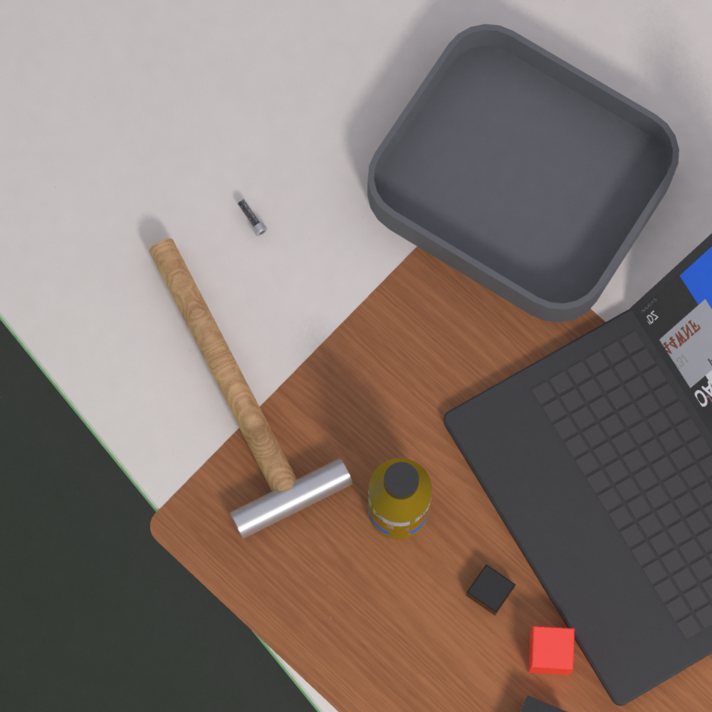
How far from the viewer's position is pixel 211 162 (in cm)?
227.3

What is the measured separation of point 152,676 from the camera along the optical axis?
2.825m

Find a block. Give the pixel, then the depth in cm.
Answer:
(490, 589), 214.5 cm

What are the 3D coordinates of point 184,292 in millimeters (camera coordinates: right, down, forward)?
(-157, -57, 2211)

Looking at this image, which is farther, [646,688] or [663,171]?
[663,171]

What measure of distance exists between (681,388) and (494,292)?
0.193 meters

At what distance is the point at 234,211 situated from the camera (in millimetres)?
2260

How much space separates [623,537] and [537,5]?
524 millimetres

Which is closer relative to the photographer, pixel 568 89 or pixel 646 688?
pixel 646 688

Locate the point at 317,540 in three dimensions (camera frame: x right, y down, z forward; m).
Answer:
(-0.034, 0.165, 2.176)

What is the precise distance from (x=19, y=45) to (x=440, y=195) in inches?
16.74

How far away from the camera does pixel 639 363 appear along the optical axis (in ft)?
7.246

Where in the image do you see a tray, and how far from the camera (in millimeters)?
[522, 172], 2269 millimeters

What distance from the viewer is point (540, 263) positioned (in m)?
2.245

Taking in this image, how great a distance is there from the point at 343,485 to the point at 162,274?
0.258 metres

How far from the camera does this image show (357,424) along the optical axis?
86.80 inches

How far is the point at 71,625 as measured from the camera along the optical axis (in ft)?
9.321

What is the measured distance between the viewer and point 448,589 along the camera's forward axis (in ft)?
7.100
